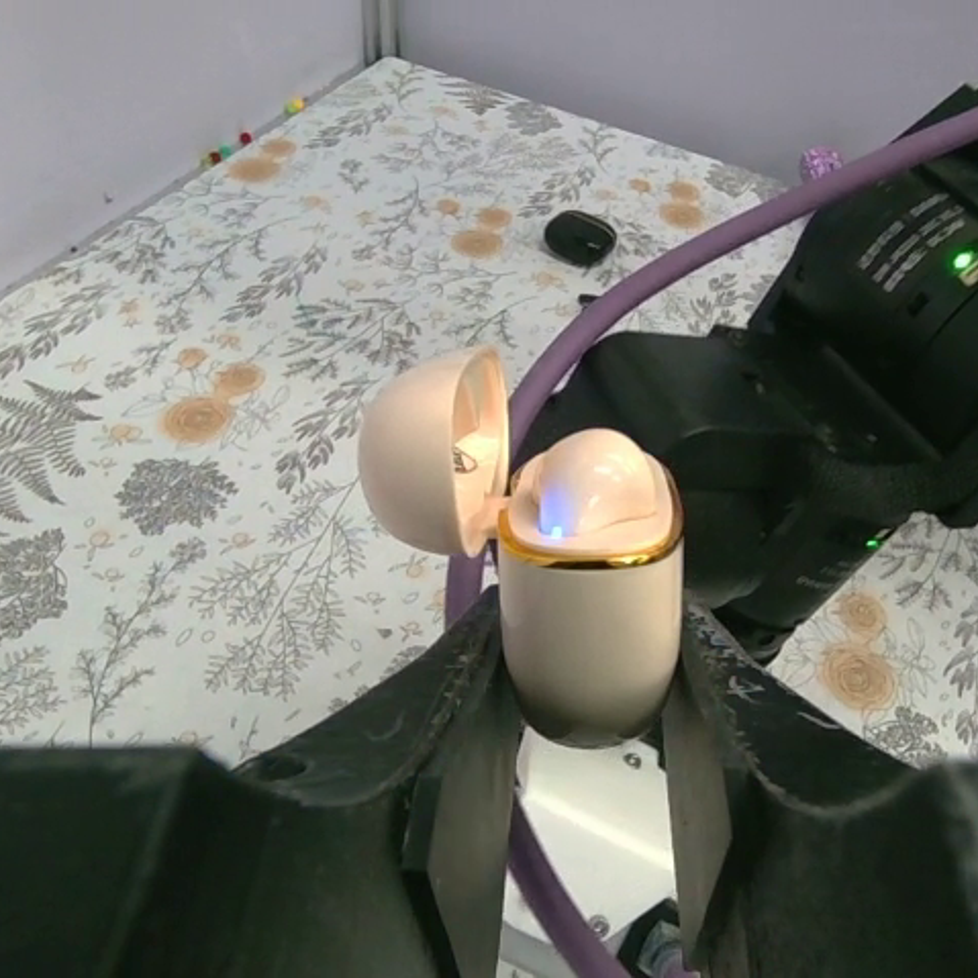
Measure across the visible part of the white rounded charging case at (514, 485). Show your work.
Real span ~ 4.8 cm
Opposite edges: (425, 364), (666, 691)
Span in pixels = sqrt((666 - 425)**2 + (691 - 364)**2) = 406 px
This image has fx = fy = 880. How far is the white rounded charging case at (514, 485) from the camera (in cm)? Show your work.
Depth = focal length * real span / span in pixels = 880 * 4.8 / 406 = 10.4 cm
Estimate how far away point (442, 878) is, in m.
0.076
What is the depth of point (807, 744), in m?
0.083
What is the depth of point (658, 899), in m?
0.234
